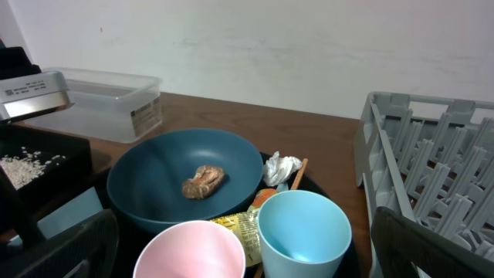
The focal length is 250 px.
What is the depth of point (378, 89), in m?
0.536
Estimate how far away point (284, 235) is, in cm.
25.5
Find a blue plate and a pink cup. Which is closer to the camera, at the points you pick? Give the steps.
Blue plate: at (153, 168), depth ≈ 38.4 cm
Pink cup: at (194, 250), depth ≈ 21.2 cm
Comparison: 21.2 < 38.4
Closer to the camera: pink cup
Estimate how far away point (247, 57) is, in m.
0.607
